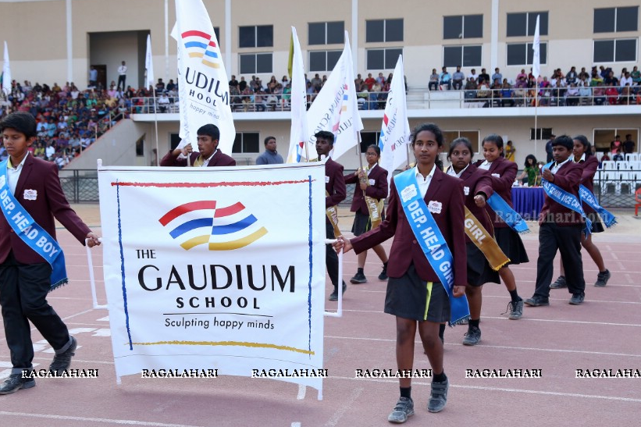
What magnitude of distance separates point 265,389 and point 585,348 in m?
3.13

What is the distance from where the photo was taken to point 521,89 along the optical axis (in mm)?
28927

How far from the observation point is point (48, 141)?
31165 millimetres

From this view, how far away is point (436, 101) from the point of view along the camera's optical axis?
30955 millimetres

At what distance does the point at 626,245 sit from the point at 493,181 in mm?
8557

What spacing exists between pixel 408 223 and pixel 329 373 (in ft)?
5.45

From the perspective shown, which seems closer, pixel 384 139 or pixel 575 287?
pixel 575 287

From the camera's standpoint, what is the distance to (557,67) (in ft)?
104

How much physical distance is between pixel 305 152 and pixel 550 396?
3.70m

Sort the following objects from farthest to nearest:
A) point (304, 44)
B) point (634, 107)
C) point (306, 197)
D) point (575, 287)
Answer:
point (304, 44), point (634, 107), point (575, 287), point (306, 197)

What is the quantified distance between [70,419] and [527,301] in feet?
18.7

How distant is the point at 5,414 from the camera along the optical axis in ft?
15.8

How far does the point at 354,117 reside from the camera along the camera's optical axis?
38.6ft

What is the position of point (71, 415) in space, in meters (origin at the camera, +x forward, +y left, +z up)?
(4.82, 1.67, -1.36)

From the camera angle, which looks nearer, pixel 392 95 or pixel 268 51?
pixel 392 95

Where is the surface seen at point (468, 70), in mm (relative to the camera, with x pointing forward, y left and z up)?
(32452, -6672, 6434)

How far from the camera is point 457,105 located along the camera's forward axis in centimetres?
3057

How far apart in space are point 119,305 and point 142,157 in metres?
30.5

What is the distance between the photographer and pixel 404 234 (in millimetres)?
4820

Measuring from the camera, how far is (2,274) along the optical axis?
17.4ft

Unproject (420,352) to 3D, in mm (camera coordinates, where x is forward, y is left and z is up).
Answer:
(6536, -896, -1247)

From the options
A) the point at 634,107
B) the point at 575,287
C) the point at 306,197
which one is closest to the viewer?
the point at 306,197

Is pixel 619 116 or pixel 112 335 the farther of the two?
pixel 619 116
